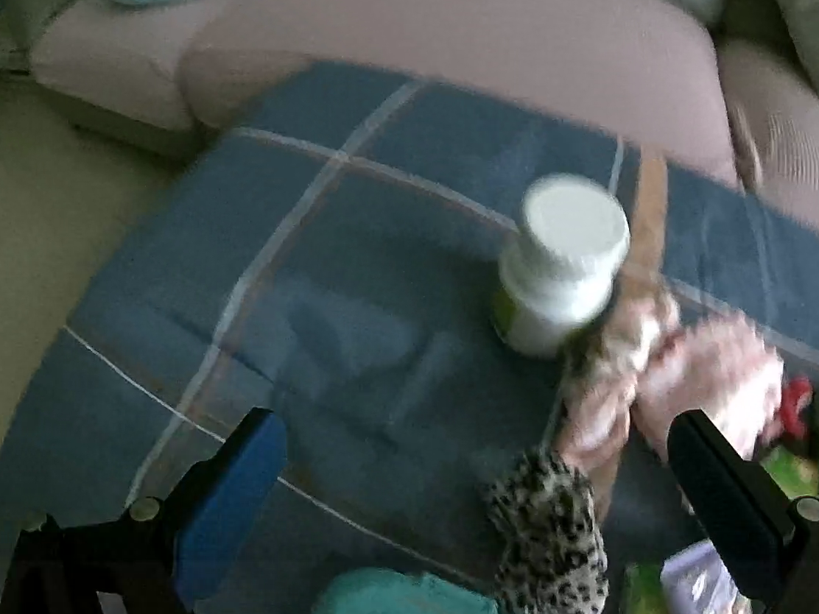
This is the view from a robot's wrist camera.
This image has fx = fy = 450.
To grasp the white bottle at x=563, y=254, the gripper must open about 5.6 cm.
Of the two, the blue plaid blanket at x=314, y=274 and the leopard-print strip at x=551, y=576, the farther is the blue plaid blanket.
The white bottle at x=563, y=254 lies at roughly 18.4 cm from the camera.
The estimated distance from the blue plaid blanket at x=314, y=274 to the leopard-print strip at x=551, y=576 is 21.1 cm.
